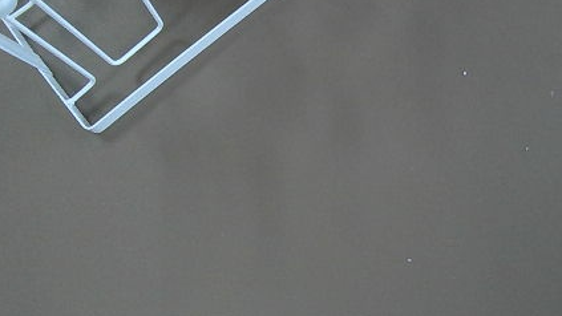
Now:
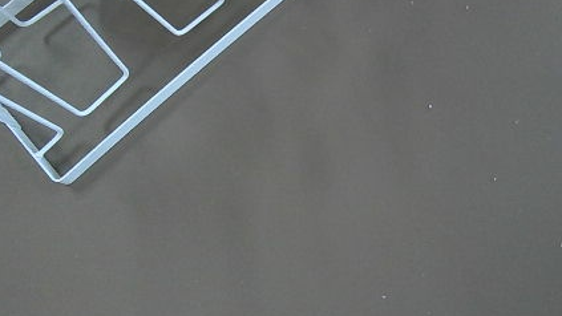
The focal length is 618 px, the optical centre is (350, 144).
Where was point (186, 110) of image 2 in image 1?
[218, 65]
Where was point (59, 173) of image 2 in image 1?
[89, 121]
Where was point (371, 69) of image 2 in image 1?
[406, 33]
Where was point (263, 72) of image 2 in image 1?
[297, 31]
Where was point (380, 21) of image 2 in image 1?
out of view
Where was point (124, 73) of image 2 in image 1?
[158, 25]
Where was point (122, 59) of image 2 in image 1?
[157, 10]
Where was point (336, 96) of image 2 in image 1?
[370, 58]
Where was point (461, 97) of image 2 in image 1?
[496, 65]
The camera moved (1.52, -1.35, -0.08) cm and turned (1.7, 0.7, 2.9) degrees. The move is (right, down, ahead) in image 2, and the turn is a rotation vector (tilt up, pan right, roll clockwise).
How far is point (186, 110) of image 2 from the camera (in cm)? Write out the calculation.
Same point in image 1: (218, 65)
Lens distortion: small
Without the rotation = (218, 65) rotated by (-1.7, -0.7, -2.9) degrees = (207, 90)
Parallax in x = 207 - 186 = 21 px
Pixels from centre = 207 - 350 = -143 px
Depth = (focal length * move right - pixels from centre * move ahead) / parallax = (618 * 1.52 - (-143) * (-0.08)) / 21 = (939.36 - 11.44) / 21 = 927.92 / 21 = 44.2 cm
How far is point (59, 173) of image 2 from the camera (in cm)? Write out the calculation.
Same point in image 1: (89, 121)
Lens distortion: small
Without the rotation = (89, 121) rotated by (-1.7, -0.7, -2.9) degrees = (80, 153)
Parallax in x = 80 - 59 = 21 px
Pixels from centre = 80 - 350 = -270 px
Depth = (focal length * move right - pixels from centre * move ahead) / parallax = (618 * 1.52 - (-270) * (-0.08)) / 21 = (939.36 - 21.6) / 21 = 917.76 / 21 = 43.7 cm
